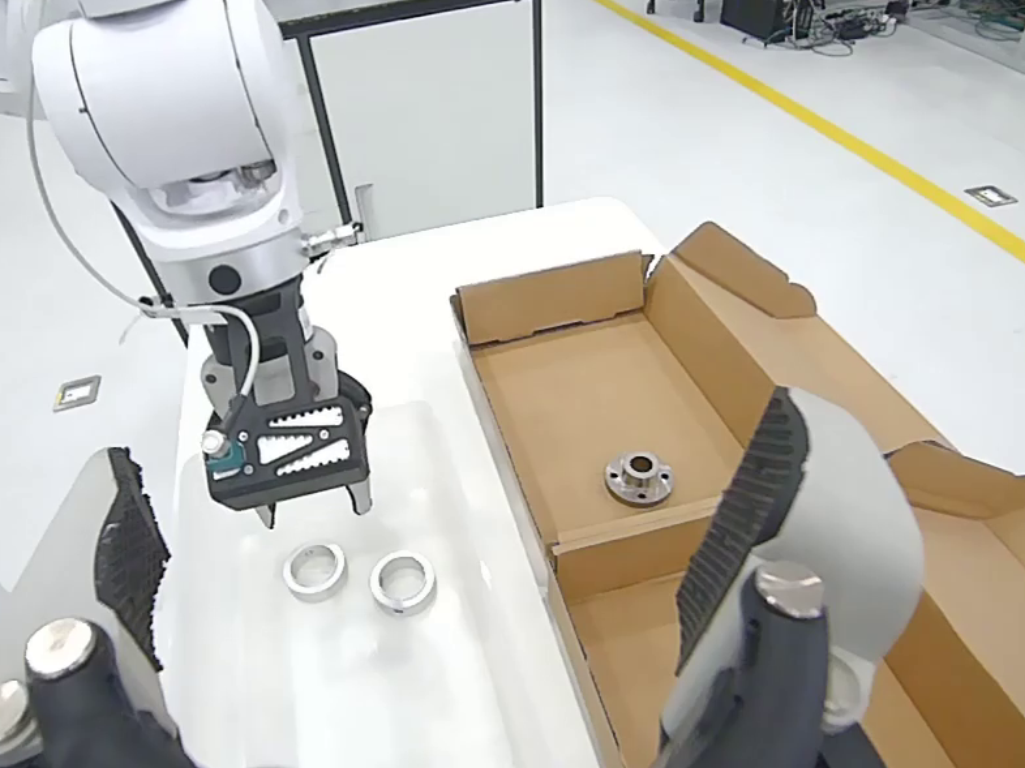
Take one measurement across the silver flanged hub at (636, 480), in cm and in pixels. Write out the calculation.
Actual span: about 5.8 cm
Edge pixels: (605, 480), (673, 480)
Span in the image = 673 - 605 = 68 px
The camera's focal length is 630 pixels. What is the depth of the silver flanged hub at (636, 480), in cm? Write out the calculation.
Depth = focal length * actual span / span in the image = 630 * 5.8 / 68 = 53.7 cm
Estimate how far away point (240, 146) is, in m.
0.28
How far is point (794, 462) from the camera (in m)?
0.09
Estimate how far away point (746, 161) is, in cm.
230.2
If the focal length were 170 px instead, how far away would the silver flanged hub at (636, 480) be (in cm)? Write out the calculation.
Depth = focal length * actual span / span in the image = 170 * 5.8 / 68 = 14.5 cm
